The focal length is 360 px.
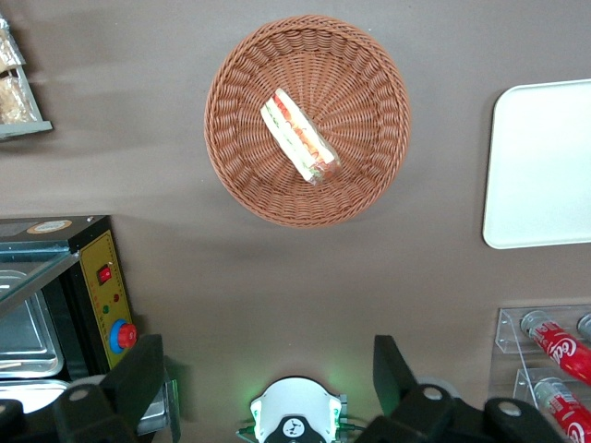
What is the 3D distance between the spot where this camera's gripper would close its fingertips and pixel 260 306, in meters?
0.53

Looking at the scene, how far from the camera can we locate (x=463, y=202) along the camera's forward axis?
0.60 meters

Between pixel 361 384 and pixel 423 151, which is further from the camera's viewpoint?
pixel 361 384

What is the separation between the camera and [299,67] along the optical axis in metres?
0.53

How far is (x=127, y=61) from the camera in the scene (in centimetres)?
53.6

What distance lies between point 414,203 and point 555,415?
422 millimetres

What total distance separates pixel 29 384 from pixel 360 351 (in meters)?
0.59

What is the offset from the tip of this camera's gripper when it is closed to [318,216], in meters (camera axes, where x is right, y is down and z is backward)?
(0.044, -0.068, -0.406)

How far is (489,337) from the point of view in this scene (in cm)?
69.2

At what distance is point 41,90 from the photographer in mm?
552

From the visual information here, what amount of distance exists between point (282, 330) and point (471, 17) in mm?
603

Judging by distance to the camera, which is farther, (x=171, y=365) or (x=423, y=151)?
(x=171, y=365)

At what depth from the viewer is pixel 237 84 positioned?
52.1 centimetres

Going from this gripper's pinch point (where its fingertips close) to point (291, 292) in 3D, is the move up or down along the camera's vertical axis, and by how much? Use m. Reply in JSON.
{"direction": "down", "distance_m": 0.070}

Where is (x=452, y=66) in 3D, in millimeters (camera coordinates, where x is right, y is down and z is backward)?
(230, -238, -532)

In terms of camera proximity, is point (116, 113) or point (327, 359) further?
point (327, 359)

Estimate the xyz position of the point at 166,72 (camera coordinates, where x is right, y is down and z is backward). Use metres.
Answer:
(-0.200, -0.234, -0.541)

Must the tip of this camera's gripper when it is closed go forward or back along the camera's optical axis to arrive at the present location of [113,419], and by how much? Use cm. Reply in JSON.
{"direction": "back", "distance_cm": 7.6}

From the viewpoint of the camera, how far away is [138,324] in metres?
0.70

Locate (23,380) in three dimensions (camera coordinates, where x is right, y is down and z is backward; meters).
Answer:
(-0.463, 0.261, -0.602)

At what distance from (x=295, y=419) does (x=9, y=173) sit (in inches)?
25.43

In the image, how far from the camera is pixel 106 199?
0.61m

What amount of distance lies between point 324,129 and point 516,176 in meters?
0.33

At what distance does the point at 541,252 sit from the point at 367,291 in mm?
314

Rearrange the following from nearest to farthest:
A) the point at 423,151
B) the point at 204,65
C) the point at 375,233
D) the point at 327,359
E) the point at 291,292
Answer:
1. the point at 204,65
2. the point at 423,151
3. the point at 375,233
4. the point at 291,292
5. the point at 327,359

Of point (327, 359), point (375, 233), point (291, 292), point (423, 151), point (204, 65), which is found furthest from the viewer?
point (327, 359)

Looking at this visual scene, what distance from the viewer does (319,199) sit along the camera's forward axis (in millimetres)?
583
